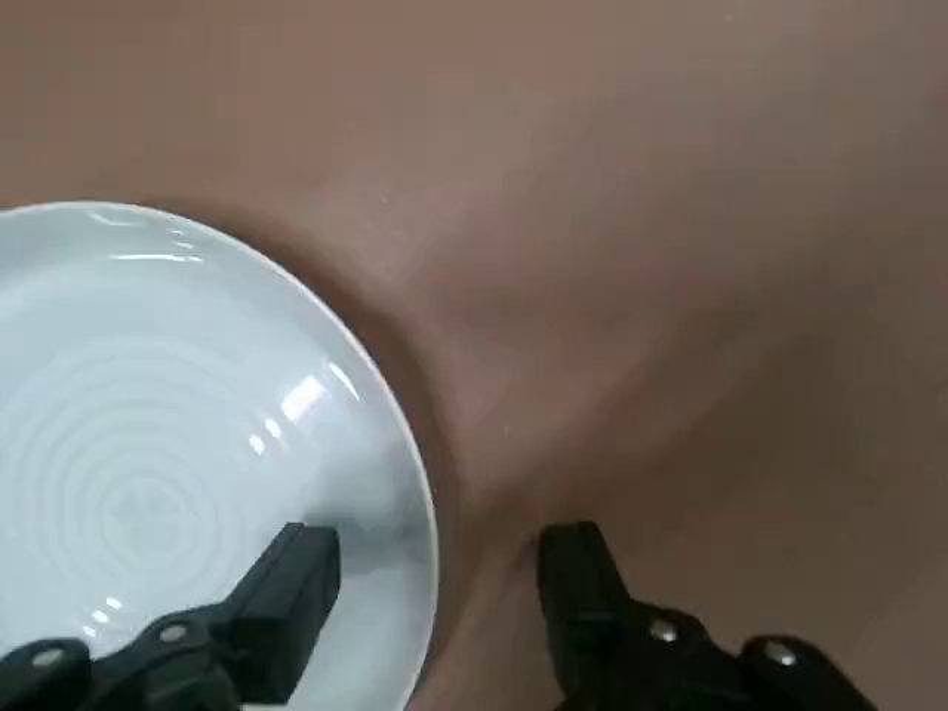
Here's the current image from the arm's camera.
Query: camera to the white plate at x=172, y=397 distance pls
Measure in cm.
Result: 16.6 cm.
